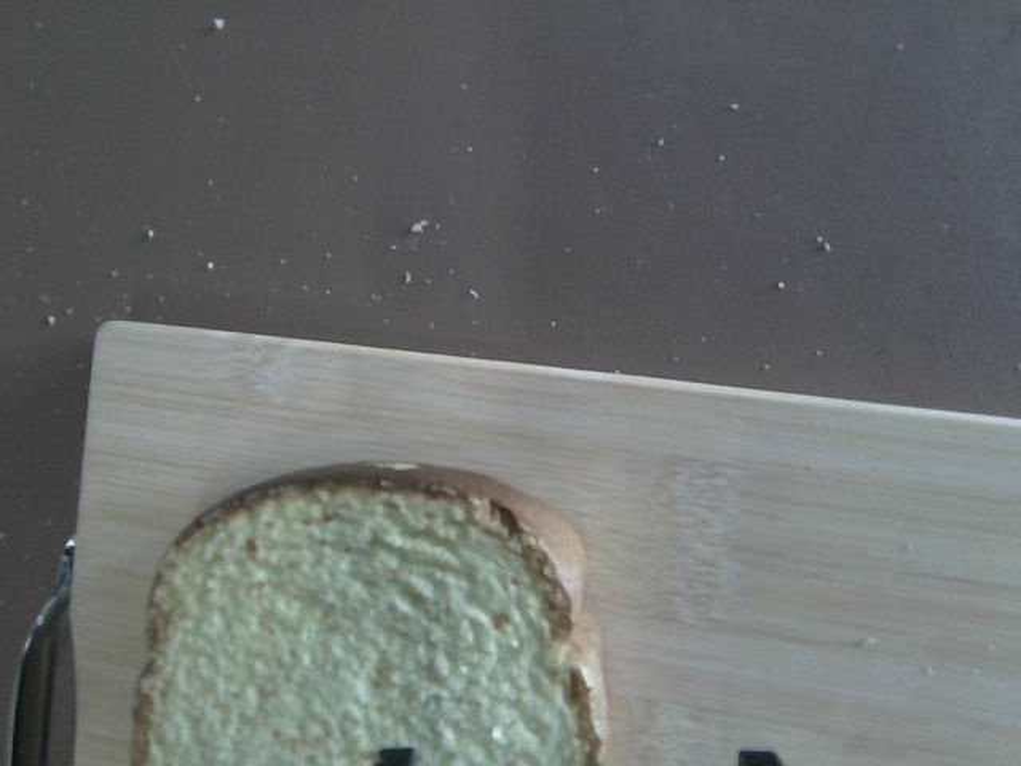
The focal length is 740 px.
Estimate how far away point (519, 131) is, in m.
0.194
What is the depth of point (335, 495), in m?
0.169
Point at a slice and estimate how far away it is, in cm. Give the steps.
Location: (345, 613)
Endpoints: (150, 615), (584, 615)
Span in the image = 584 - 150 = 434 px
Physical span ≈ 10.3 cm
Distance from the camera = focal length * physical span / span in the image = 740 * 10.3 / 434 = 17.6 cm
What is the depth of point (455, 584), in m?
0.165
